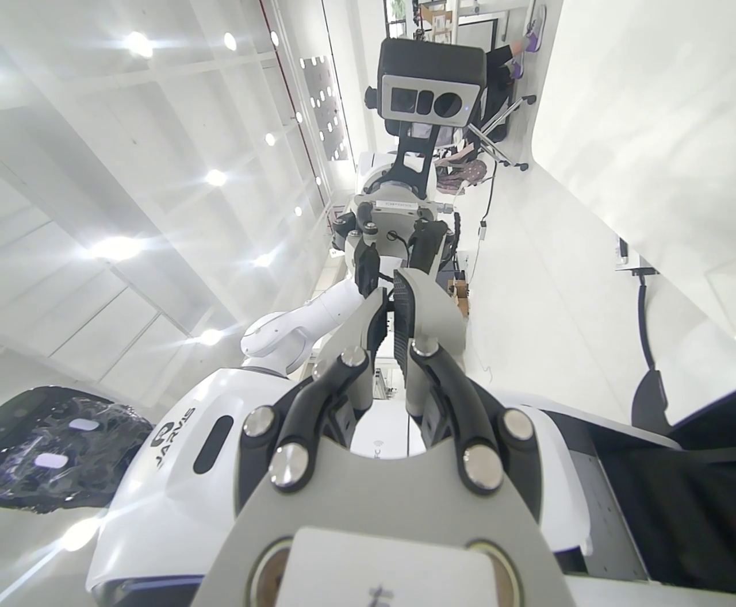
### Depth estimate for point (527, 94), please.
201.4 centimetres.

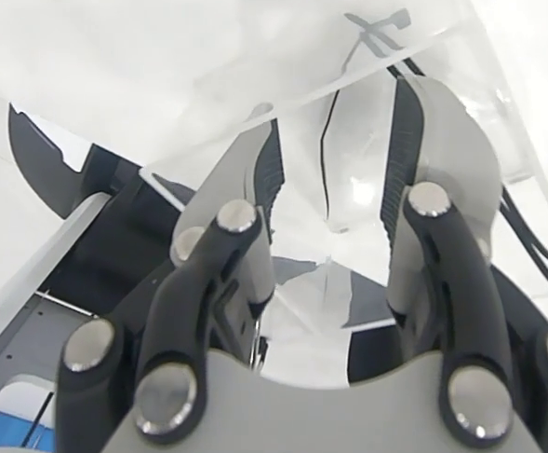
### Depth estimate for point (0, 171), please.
131.6 centimetres.

